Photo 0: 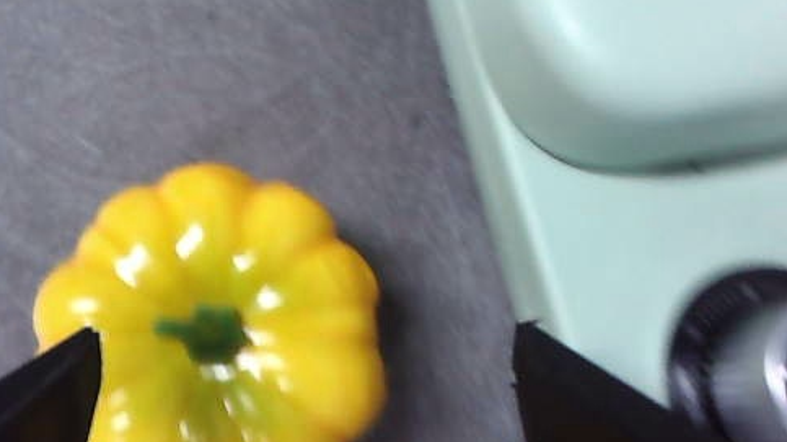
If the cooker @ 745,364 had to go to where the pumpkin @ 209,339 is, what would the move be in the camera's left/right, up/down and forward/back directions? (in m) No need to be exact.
left by 0.10, up by 0.00 and forward by 0.02
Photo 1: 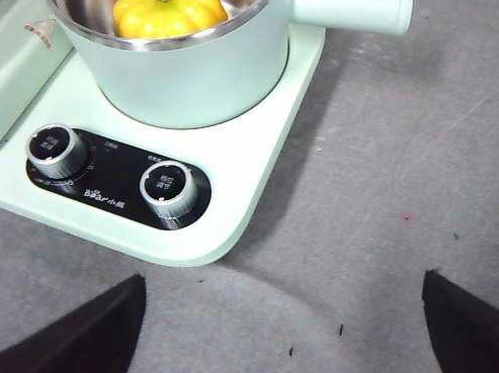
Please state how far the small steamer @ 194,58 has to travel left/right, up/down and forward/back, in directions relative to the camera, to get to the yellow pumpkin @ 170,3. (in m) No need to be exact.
left by 0.03, up by 0.05 and forward by 0.05
